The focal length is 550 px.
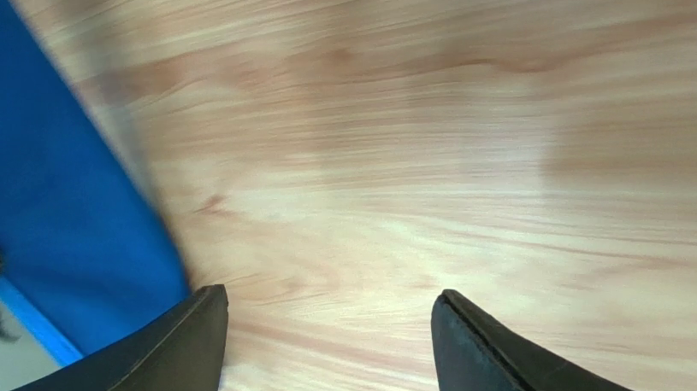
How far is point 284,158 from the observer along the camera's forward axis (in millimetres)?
222

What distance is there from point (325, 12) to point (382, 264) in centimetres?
9.7

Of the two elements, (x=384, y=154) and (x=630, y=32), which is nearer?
(x=630, y=32)

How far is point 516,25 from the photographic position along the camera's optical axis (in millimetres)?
153

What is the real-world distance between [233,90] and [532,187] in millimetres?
119

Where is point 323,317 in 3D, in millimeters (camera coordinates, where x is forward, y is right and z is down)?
(258, -12, 58)

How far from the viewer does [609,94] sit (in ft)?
0.487

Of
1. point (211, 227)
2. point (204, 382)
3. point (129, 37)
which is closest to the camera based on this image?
point (204, 382)

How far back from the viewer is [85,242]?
255 mm

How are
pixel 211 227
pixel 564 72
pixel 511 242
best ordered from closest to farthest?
1. pixel 564 72
2. pixel 511 242
3. pixel 211 227

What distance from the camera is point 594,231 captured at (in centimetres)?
16.7

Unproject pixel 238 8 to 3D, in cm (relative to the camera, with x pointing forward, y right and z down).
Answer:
(20.0, -4.0, -6.6)

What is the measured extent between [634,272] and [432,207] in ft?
0.217

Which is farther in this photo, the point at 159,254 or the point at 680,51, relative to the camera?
the point at 159,254

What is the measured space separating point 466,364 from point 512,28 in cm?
9.4

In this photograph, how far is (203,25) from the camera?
21.2 centimetres

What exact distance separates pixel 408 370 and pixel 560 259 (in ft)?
0.314

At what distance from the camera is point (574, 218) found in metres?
0.169

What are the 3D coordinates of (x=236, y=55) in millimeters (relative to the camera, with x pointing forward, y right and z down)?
(211, -43, -53)

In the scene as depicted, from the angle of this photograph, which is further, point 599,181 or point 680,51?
point 599,181

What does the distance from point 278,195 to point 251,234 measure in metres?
0.033

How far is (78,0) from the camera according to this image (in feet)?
0.803

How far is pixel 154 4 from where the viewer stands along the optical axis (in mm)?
221
